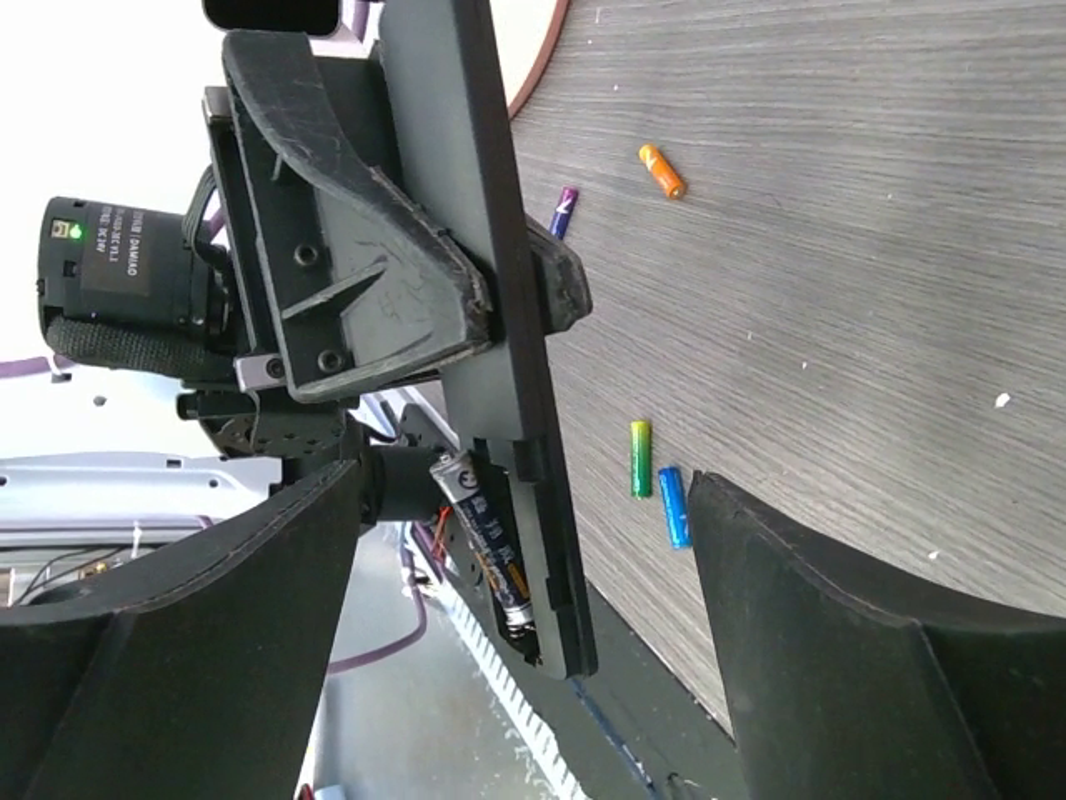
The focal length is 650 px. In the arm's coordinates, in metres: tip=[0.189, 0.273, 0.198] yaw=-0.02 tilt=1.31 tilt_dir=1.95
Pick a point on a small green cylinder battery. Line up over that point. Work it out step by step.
Small green cylinder battery: at (638, 429)
Going straight down, the gripper lands at: (523, 478)
Offset right in the image ≈ -0.139 m (measured in the arm's xy plane; from this camera angle, the point appears right of the landing spot)
Offset up in the image ≈ 0.050 m
Image right, in the arm's axes = (cos(yaw), sin(yaw)) = (cos(-0.02), sin(-0.02)) = (1.000, -0.020)
Image up, in the arm's axes = (-sin(yaw), cos(yaw)) = (0.020, 1.000)
Move = offset right × image right + offset up × image up = -0.139 × (1.000, -0.020) + 0.050 × (0.020, 1.000) = (-0.138, 0.053) m
Target = tip + move = (0.189, 0.273) + (-0.138, 0.053) = (0.051, 0.326) m
Distance to move = √((-0.138)² + 0.053²) = 0.148 m
Lined up before moving (within 0.02 m)? 0.148 ≥ 0.02, so no
